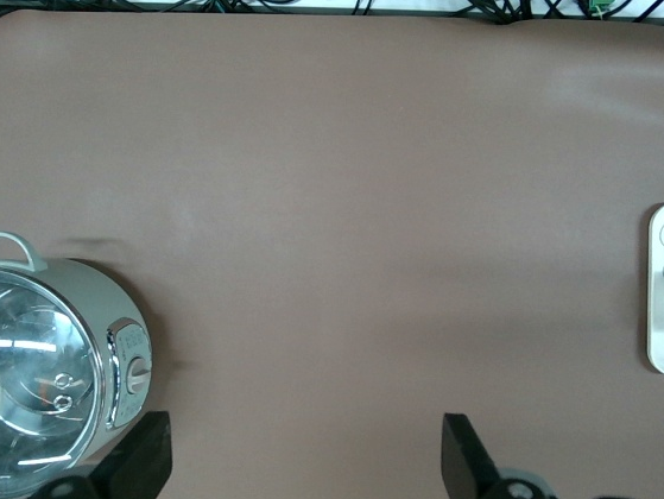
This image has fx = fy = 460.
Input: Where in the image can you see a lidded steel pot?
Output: (x=35, y=379)
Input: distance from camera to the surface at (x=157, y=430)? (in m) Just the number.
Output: 0.138
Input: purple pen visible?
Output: No.
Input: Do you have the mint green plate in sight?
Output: No.
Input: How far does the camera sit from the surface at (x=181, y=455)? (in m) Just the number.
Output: 0.597
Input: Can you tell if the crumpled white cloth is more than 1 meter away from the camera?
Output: No crumpled white cloth in this image.
